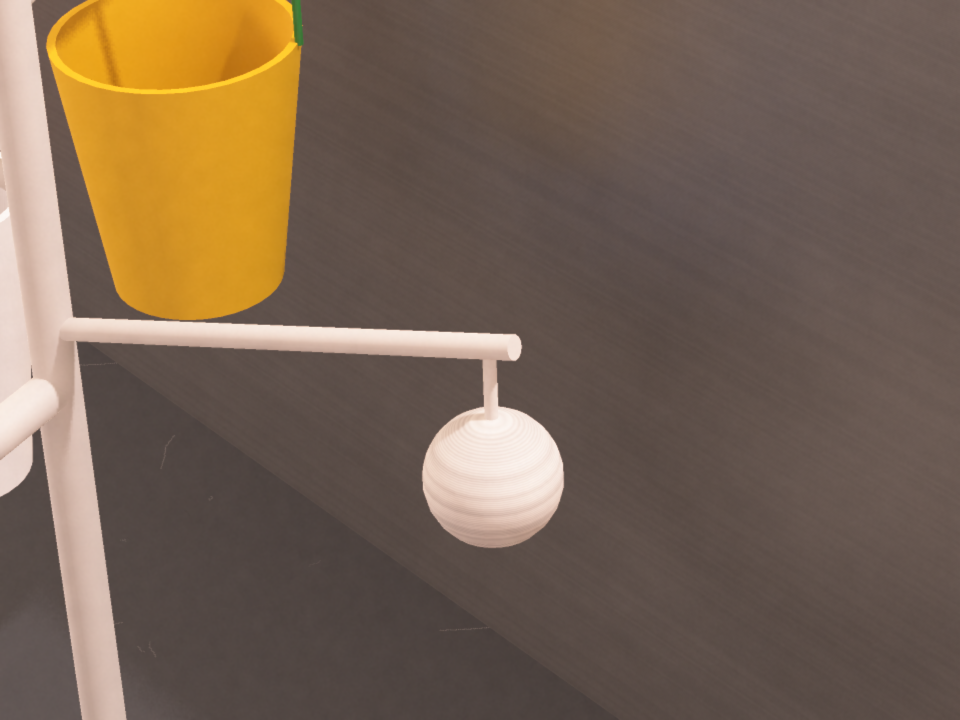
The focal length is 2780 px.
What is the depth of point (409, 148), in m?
1.026
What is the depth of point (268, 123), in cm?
93.1
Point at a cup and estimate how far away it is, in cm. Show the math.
Pixel: (184, 149)
Edges: (79, 160), (292, 160)
Span in the image = 292 - 79 = 213 px
True span ≈ 7.2 cm
Depth = focal length × true span / span in the image = 2780 × 7.2 / 213 = 94.0 cm
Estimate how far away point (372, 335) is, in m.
0.777
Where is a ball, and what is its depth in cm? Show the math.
Pixel: (493, 477)
Edges: (423, 477), (562, 477)
Span in the image = 562 - 423 = 139 px
True span ≈ 3.9 cm
Depth = focal length × true span / span in the image = 2780 × 3.9 / 139 = 78.0 cm
